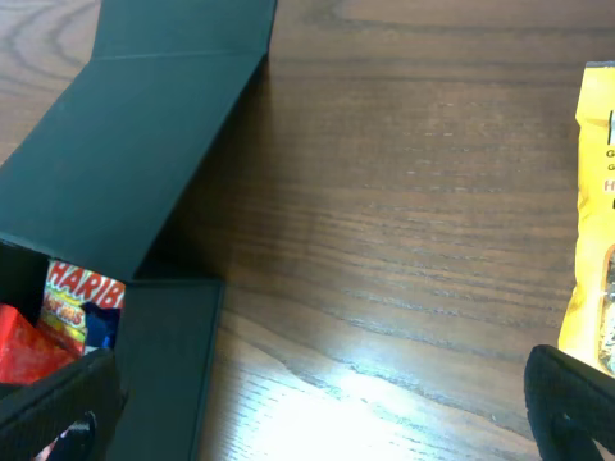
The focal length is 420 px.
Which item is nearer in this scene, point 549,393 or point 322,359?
point 549,393

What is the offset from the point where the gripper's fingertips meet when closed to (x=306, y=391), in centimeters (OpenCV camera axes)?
(-0.2, 6.6, 16.5)

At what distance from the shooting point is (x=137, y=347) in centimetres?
24.1

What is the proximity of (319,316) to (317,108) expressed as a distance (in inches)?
5.32

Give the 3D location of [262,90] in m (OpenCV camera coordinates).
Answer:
(-0.032, -0.099, 0.295)

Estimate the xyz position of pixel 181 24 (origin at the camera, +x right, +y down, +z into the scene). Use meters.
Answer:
(-0.103, -0.167, 0.337)

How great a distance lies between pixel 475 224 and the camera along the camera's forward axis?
0.725ft

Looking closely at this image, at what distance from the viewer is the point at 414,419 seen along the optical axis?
228 millimetres

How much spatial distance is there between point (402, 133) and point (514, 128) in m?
0.060

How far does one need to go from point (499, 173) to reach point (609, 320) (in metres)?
0.087

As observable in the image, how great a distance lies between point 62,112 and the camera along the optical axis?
0.352 metres

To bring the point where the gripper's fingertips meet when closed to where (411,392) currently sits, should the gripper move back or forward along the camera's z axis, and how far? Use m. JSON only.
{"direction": "forward", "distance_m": 0.135}

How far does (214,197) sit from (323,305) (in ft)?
0.380

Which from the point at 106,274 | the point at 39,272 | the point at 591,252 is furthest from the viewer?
the point at 39,272

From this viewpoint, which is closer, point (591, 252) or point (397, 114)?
point (591, 252)

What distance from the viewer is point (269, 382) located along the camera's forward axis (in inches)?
10.76

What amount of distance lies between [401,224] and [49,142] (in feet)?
0.933

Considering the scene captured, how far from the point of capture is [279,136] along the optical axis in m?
0.285

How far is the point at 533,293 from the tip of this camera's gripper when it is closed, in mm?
157

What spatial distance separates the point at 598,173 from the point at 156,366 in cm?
25.7

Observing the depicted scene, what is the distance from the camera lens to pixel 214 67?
1.010 feet

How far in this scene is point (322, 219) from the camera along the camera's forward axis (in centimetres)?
26.5

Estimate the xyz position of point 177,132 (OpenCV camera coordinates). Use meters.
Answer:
(-0.087, -0.065, 0.279)

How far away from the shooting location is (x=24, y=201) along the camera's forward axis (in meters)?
0.301

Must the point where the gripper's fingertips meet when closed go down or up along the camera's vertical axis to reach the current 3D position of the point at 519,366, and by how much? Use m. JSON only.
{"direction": "down", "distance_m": 0.034}

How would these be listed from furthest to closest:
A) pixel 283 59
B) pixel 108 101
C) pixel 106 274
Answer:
pixel 108 101, pixel 283 59, pixel 106 274

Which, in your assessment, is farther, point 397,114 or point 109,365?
point 397,114
